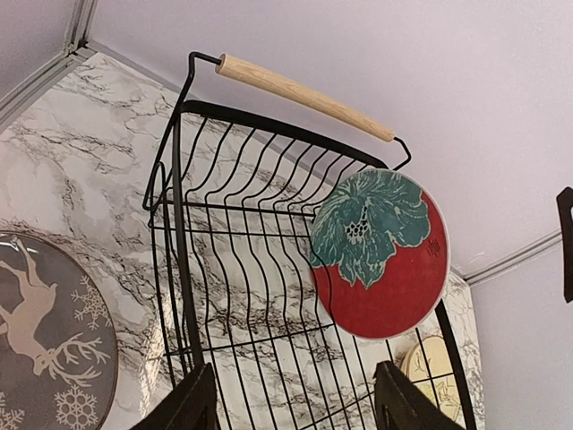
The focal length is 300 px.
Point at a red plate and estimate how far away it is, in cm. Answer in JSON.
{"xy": [380, 255], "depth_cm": 36.8}
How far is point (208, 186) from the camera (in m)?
0.406
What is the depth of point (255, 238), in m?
0.414
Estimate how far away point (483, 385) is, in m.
0.657
